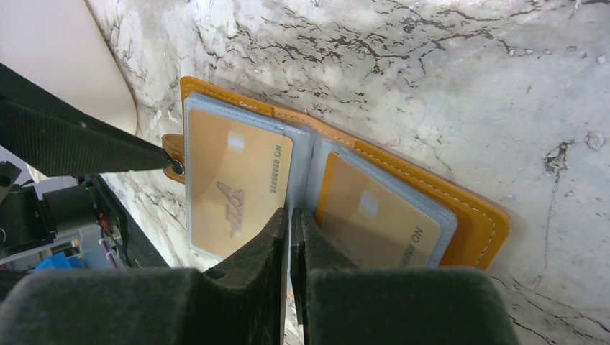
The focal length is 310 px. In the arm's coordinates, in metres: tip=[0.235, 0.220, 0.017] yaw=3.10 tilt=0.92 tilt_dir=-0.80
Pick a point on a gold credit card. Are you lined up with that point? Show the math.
Gold credit card: pixel (240, 158)
Where the gripper would land if lowered vertically: (304, 208)
Error right in the image ~ -0.023 m
Error up in the image ~ 0.025 m
Image right, in the arm's axes = (cos(yaw), sin(yaw)) = (cos(3.10), sin(3.10)) = (-0.999, 0.042)
Image up, in the arm's axes = (-sin(yaw), cos(yaw)) = (-0.042, -0.999)
Move = error right * image right + error up * image up = -0.023 * (-0.999, 0.042) + 0.025 * (-0.042, -0.999) = (0.022, -0.026) m
New position = tip + move = (0.235, 0.220) + (0.022, -0.026) = (0.257, 0.194) m
Length of the move = sqrt(0.022**2 + (-0.026)**2) = 0.034 m
Lined up (within 0.02 m)? 0.034 >= 0.02, so no
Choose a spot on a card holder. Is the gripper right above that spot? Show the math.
Card holder: pixel (483, 222)
Where the gripper would land if lowered vertically: (304, 208)
Error right in the image ~ 0.080 m
Error up in the image ~ 0.020 m, ignoring height (the point only appears below the landing spot because of the viewpoint)
Image right, in the arm's axes = (cos(yaw), sin(yaw)) = (cos(3.10), sin(3.10)) = (-0.999, 0.042)
Image up, in the arm's axes = (-sin(yaw), cos(yaw)) = (-0.042, -0.999)
Move = error right * image right + error up * image up = 0.080 * (-0.999, 0.042) + 0.020 * (-0.042, -0.999) = (-0.081, -0.017) m
New position = tip + move = (0.235, 0.220) + (-0.081, -0.017) = (0.154, 0.203) m
Length of the move = sqrt((-0.081)**2 + (-0.017)**2) = 0.083 m
Lined up (within 0.02 m)? 0.083 >= 0.02, so no
